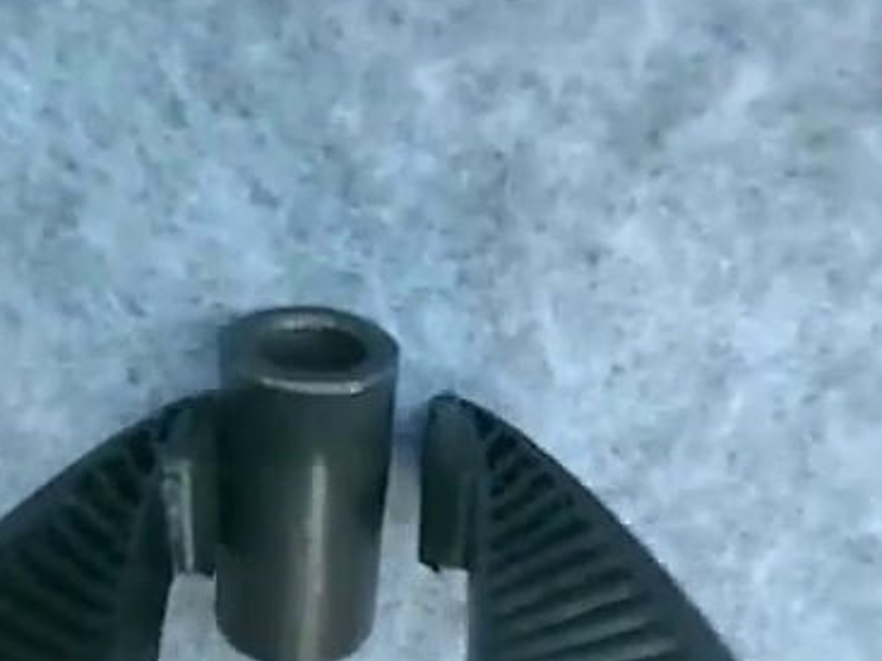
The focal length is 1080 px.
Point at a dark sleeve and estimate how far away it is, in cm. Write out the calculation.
Location: (306, 522)
Edges: (253, 656), (292, 308)
Size in the image = sqrt((292 - 253)^2 + (656 - 308)^2) = 350 px
Real size: about 3.7 cm
Depth = focal length * real size / size in the image = 1080 * 3.7 / 350 = 11.4 cm
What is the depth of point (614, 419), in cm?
11.8
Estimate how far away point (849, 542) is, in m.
0.12
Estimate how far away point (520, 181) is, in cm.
10.9
